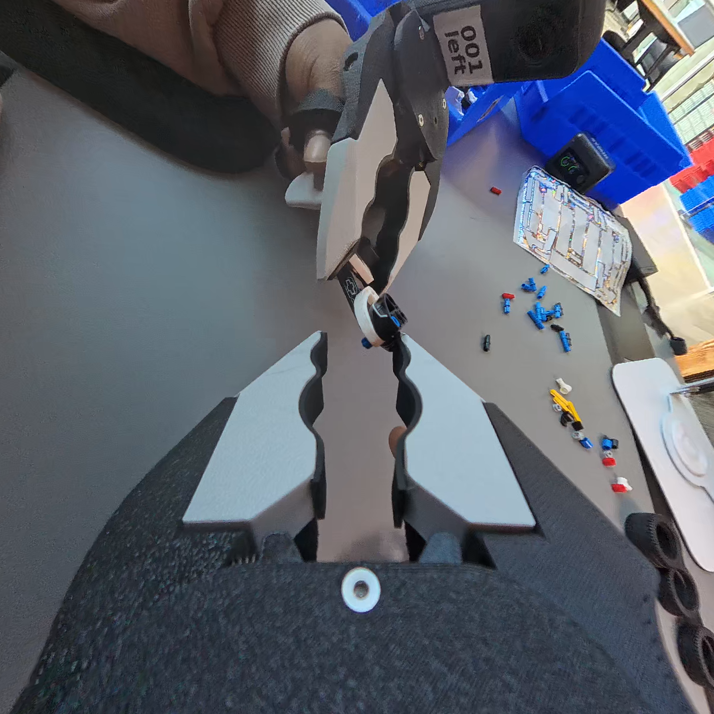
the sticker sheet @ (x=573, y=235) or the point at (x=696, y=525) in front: the point at (x=696, y=525)
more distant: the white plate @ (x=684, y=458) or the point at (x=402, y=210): the white plate @ (x=684, y=458)
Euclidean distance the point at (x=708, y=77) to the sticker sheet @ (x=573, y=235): 5.826 m
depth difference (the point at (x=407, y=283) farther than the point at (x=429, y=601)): 0.237 m
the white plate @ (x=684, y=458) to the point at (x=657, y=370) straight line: 0.120 m
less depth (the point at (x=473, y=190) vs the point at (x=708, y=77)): the point at (x=473, y=190)
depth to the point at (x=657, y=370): 0.422 m
